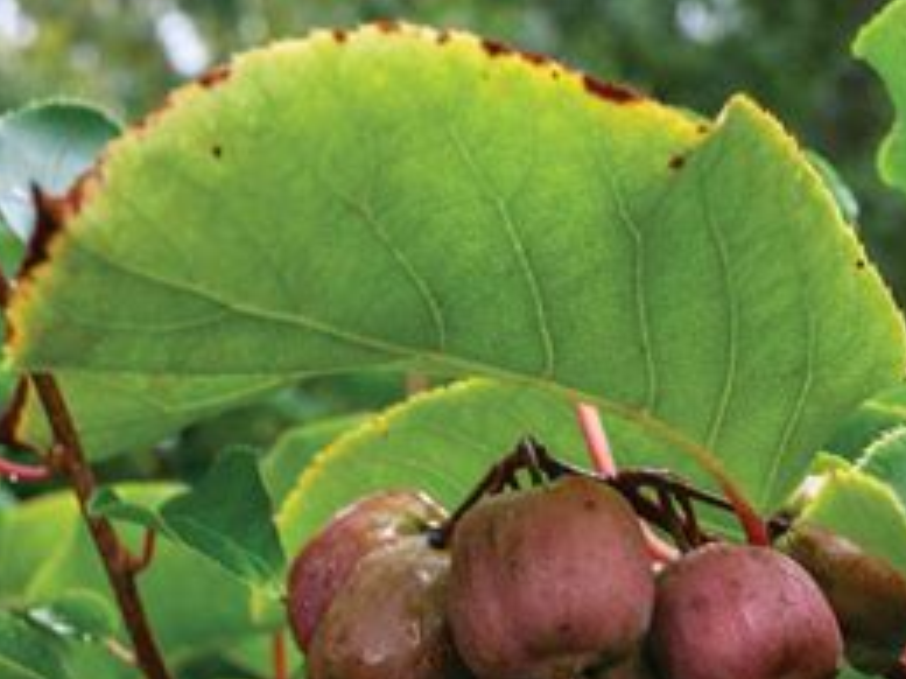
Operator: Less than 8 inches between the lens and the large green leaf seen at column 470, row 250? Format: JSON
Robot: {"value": false}
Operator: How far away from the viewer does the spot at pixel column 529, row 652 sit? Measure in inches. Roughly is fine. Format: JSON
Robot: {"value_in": 15}
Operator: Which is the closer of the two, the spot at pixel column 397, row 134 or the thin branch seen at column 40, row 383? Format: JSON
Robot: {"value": "spot at pixel column 397, row 134"}
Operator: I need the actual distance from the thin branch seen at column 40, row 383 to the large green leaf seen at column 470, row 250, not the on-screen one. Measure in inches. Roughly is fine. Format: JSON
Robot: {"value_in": 4}
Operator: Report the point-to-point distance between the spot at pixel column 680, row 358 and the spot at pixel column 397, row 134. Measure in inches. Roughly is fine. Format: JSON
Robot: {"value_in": 2}
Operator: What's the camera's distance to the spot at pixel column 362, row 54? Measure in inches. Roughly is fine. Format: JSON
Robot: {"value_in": 14}
